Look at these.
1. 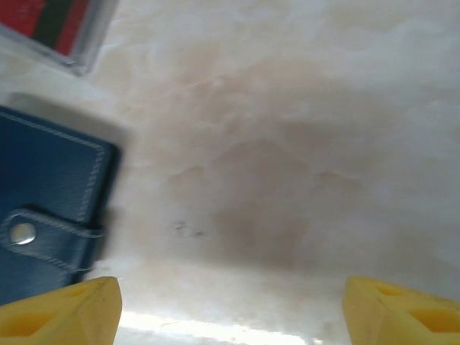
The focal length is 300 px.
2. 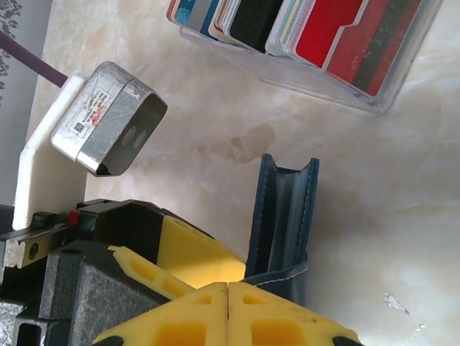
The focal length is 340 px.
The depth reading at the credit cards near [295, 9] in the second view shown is 15.5 centimeters.
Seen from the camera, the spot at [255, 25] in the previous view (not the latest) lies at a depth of 14.0 centimeters.
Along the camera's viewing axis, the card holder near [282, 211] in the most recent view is 19.3 centimeters out.
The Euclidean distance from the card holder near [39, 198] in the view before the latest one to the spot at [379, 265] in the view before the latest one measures 15.6 centimeters.
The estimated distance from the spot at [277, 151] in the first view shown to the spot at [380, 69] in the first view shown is 5.5 centimeters.
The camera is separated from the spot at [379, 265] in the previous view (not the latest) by 12.3 centimeters.
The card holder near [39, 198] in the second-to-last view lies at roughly 14.2 centimeters from the camera.
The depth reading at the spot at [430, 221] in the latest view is 15.8 centimeters.
